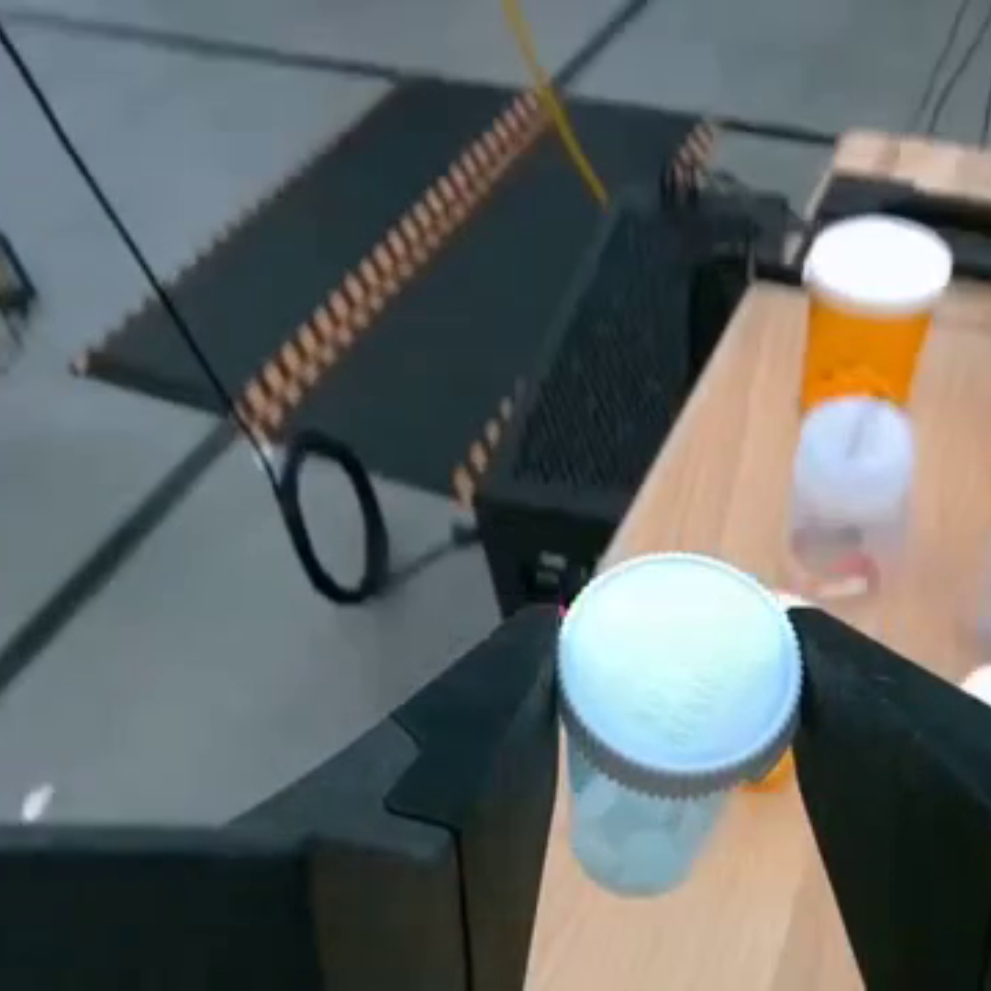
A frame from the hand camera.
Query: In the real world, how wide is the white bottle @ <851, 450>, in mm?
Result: 32 millimeters
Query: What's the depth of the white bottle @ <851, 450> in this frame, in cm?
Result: 24.5 centimeters
